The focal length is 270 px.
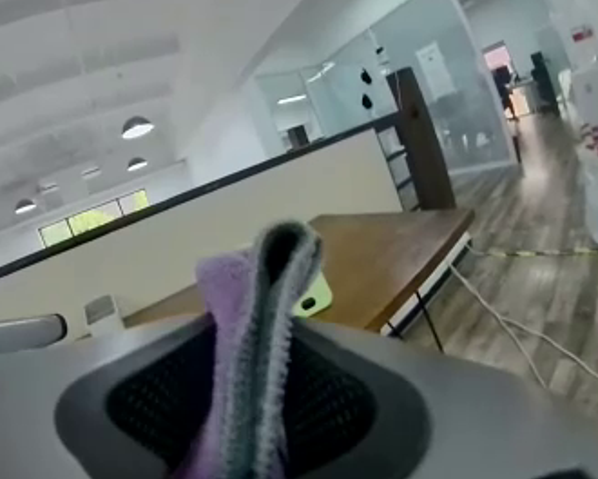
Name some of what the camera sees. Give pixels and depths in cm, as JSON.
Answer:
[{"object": "fan", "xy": [316, 296], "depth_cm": 49.3}, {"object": "folded cloth", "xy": [252, 340], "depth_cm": 8.6}]

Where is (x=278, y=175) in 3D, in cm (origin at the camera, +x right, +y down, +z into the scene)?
(-7.6, -24.3, 101.5)

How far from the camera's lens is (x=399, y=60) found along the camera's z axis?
127.86 inches

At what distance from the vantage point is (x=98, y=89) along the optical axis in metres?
3.276

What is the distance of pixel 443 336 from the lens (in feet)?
4.220

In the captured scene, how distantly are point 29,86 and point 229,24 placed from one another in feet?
10.164

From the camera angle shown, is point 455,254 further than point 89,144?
No

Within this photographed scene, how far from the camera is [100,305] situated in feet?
2.222

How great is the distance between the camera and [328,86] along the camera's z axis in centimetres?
431.3

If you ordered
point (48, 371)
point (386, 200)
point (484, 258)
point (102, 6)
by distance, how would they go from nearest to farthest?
point (48, 371)
point (386, 200)
point (484, 258)
point (102, 6)

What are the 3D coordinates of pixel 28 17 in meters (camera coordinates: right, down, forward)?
(-2.879, -2.257, 1.404)

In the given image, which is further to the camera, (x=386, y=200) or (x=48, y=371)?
(x=386, y=200)

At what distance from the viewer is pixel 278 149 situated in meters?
3.787

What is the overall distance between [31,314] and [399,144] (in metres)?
1.932

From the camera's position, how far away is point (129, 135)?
3.369 m

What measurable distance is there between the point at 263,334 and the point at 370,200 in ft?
4.177

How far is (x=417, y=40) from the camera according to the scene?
2913mm

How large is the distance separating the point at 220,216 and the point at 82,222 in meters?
5.349
